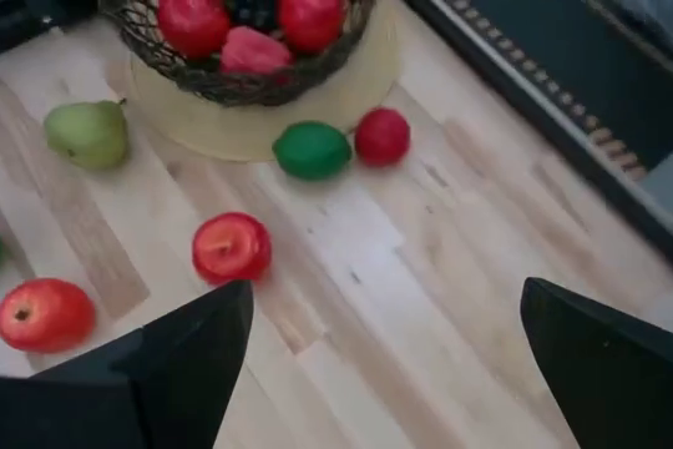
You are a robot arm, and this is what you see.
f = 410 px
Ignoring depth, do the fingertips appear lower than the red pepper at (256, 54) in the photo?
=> yes
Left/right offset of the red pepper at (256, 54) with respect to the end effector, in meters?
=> left by 0.117 meters
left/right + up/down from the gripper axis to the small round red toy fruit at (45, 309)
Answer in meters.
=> left by 0.293 meters, down by 0.147 meters
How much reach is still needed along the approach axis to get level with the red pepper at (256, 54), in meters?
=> 0.397 meters
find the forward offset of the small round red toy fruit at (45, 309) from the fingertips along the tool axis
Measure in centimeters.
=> 22.3 centimeters
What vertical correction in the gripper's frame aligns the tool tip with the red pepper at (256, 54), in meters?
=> up by 0.078 meters
